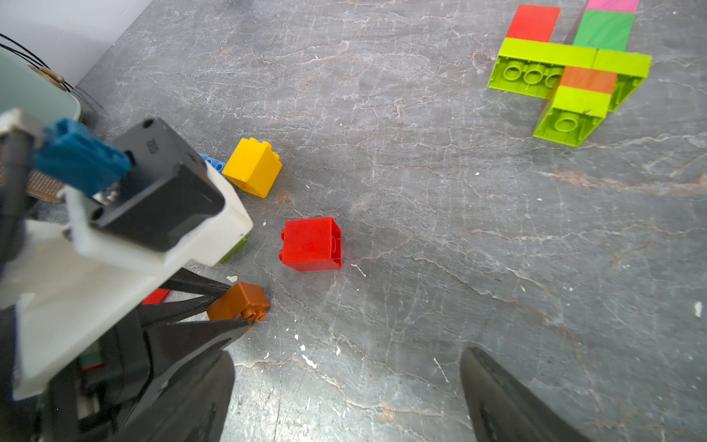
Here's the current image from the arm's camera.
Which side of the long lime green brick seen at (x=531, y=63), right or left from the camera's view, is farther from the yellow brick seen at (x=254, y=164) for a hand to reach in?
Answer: right
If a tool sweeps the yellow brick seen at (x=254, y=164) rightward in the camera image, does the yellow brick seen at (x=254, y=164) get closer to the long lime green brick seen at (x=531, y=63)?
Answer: yes
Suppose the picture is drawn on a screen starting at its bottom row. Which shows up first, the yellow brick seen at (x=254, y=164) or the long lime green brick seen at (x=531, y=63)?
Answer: the yellow brick
